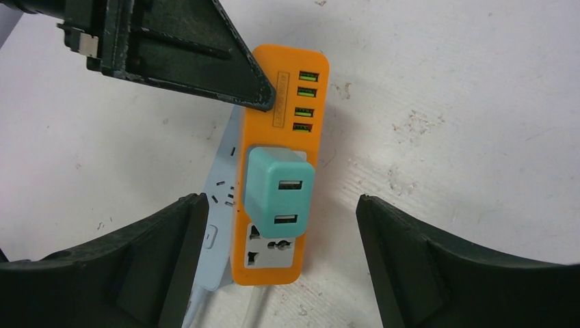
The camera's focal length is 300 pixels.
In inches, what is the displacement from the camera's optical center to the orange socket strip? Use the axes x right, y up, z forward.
(0.0, 0.9, 7.2)
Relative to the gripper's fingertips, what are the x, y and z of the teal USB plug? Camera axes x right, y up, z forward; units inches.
(-0.1, 0.1, -0.2)
